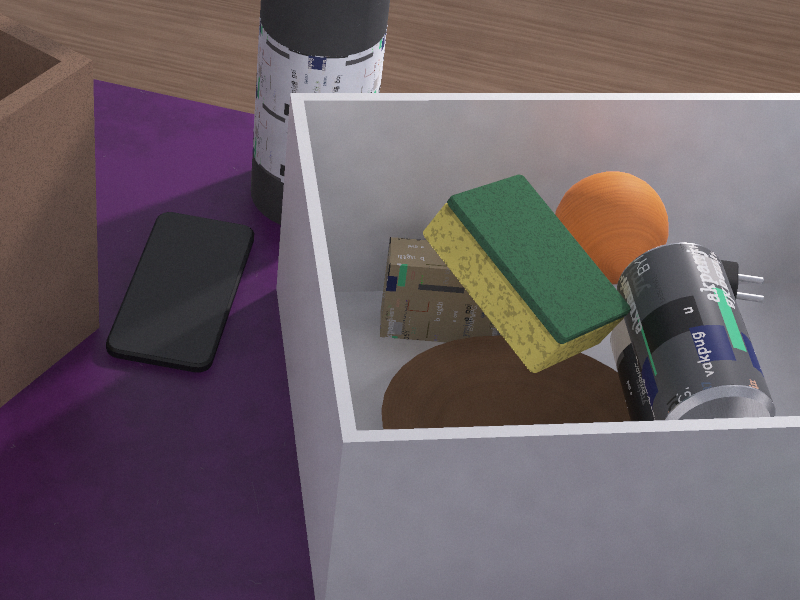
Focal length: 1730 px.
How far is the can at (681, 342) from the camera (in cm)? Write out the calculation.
Real size ≈ 6.5 cm
Edges: (636, 358), (743, 322)
Apparent size = sqrt((743 - 636)^2 + (358 - 322)^2) = 113 px
Depth = focal length * real size / apparent size = 1730 * 6.5 / 113 = 99.5 cm
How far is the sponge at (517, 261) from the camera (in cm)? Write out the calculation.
Real size ≈ 11.7 cm
Edges: (462, 192), (587, 348)
Apparent size = sqrt((587 - 462)^2 + (348 - 192)^2) = 200 px
Depth = focal length * real size / apparent size = 1730 * 11.7 / 200 = 101.2 cm
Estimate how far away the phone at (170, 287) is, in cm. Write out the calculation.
Real size ≈ 7.4 cm
Edges: (133, 275), (230, 308)
Apparent size = sqrt((230 - 133)^2 + (308 - 275)^2) = 102 px
Depth = focal length * real size / apparent size = 1730 * 7.4 / 102 = 125.5 cm
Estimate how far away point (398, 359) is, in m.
1.177
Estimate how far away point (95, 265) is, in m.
1.134
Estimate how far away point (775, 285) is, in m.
1.272
